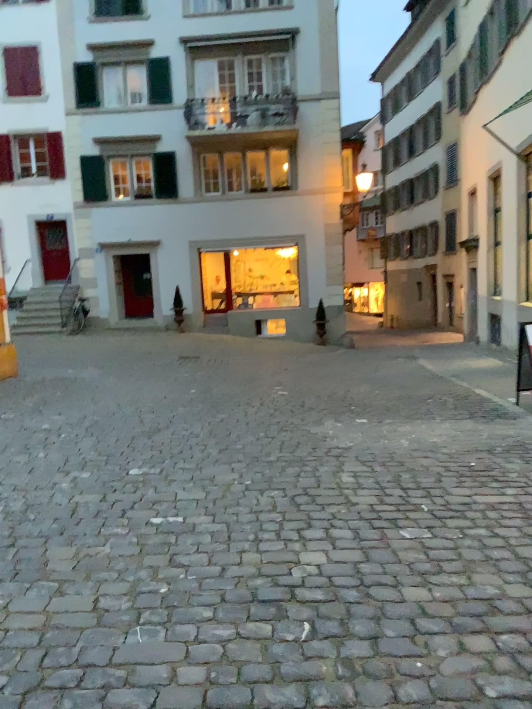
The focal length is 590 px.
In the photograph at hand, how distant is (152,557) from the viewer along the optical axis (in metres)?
2.87

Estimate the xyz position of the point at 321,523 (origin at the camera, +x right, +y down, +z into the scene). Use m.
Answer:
(0.32, 0.99, 3.29)

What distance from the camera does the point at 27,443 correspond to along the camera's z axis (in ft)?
15.8

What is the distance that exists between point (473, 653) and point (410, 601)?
1.22ft

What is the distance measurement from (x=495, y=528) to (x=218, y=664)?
6.13 feet

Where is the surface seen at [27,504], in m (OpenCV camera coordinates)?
(-1.44, 0.96, 3.57)

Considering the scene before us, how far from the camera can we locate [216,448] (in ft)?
15.8

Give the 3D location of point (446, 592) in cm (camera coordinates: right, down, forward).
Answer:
(78, 106, 253)

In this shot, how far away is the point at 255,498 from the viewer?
3697mm

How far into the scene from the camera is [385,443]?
495 centimetres

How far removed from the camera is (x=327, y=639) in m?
2.19

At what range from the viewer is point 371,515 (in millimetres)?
3406

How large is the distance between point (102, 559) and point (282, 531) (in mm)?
946

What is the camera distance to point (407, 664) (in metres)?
2.05

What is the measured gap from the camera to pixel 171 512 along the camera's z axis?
3.45m

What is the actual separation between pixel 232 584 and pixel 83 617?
64cm
